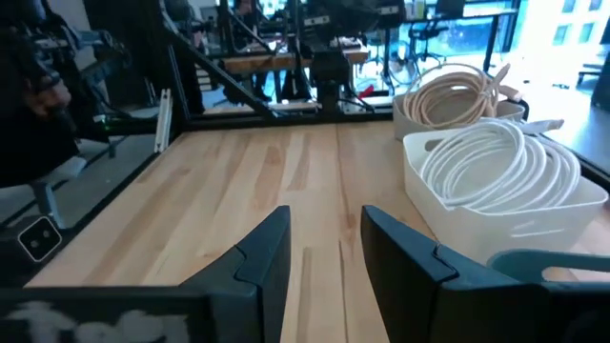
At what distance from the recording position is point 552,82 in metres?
3.533

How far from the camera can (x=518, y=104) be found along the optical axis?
1.676 ft

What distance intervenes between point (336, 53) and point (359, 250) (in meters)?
0.441

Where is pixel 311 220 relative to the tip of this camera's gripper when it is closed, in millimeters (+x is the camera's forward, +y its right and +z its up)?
(308, -1, -48)

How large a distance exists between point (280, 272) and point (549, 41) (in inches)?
202.76

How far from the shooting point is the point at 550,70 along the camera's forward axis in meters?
3.731

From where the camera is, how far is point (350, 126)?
0.713 metres

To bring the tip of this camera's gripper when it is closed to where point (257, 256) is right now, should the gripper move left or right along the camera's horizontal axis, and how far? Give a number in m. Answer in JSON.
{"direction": "left", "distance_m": 0.021}

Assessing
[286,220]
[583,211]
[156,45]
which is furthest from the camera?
[156,45]

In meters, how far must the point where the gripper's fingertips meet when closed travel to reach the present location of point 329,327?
0.212

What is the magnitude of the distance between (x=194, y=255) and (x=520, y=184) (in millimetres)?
374

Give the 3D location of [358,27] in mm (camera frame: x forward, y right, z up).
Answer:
(485, 87, 226)

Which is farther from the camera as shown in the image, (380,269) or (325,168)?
(325,168)

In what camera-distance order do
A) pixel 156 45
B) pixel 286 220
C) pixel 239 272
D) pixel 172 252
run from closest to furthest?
pixel 239 272, pixel 286 220, pixel 172 252, pixel 156 45

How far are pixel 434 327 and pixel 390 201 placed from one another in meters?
0.388

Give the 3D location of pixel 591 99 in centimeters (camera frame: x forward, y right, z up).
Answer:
(292.2, 274.3, 67.8)

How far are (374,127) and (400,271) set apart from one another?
641 mm

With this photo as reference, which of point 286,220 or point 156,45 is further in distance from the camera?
point 156,45

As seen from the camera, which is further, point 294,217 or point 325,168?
point 325,168

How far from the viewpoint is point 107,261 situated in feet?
1.240

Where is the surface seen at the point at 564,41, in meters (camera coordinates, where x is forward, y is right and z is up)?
(3.820, 3.256, 1.612)

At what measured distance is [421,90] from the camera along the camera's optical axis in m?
0.567

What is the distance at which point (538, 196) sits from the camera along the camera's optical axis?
0.302 m

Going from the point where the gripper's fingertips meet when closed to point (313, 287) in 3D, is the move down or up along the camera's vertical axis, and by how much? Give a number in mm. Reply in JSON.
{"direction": "down", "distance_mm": 103}

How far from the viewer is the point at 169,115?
70.6cm

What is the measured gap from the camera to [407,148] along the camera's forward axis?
0.436 meters

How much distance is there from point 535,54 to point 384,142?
4.582m
